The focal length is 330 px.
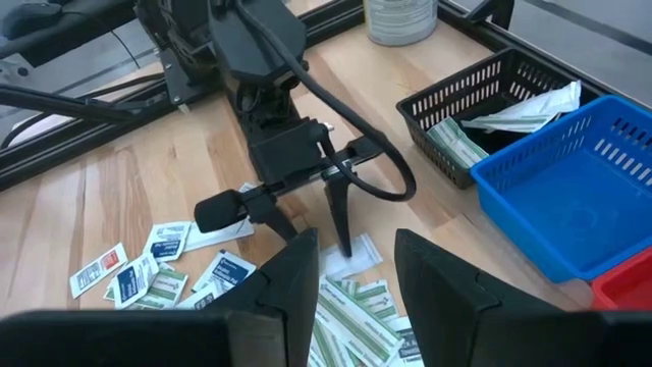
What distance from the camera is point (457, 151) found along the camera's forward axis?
333 mm

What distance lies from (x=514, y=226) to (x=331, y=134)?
0.234 metres

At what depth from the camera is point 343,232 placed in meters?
0.307

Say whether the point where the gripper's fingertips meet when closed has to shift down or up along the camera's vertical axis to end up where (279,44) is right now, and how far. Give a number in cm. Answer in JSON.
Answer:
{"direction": "up", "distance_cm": 11.2}

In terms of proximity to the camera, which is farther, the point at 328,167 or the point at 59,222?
the point at 59,222

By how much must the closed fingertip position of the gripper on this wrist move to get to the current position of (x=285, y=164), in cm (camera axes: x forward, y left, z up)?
(14.3, 4.2, 3.3)

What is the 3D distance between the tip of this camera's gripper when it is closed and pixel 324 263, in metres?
0.216

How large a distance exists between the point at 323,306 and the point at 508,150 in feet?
0.685

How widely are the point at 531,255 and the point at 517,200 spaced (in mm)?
60

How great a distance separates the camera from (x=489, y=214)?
0.301m

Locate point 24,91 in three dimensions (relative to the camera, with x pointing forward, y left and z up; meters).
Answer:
(0.421, 0.389, 0.119)

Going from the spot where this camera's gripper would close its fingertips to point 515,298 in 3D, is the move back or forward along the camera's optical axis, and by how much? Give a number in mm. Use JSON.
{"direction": "back", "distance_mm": 47}

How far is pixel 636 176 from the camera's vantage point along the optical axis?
0.292 meters

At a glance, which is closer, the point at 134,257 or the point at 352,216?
the point at 352,216

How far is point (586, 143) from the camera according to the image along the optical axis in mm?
317

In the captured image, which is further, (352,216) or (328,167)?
(352,216)

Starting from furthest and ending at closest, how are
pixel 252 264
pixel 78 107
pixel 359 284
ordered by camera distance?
pixel 78 107 > pixel 252 264 > pixel 359 284

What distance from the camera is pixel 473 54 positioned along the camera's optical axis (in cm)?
44.5

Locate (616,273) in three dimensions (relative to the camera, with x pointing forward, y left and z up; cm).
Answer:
(20.8, -18.5, -5.7)

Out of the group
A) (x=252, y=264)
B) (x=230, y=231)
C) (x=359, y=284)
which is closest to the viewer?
(x=359, y=284)

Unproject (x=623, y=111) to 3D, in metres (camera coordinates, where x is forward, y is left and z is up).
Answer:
(0.283, -0.258, 0.062)

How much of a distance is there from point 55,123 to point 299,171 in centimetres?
51.9

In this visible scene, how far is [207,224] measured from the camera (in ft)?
0.936

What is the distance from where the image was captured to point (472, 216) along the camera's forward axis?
31.2 cm

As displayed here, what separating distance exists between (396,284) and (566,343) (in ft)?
0.860

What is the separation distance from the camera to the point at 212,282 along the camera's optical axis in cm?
32.7

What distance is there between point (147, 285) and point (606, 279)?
1.274 feet
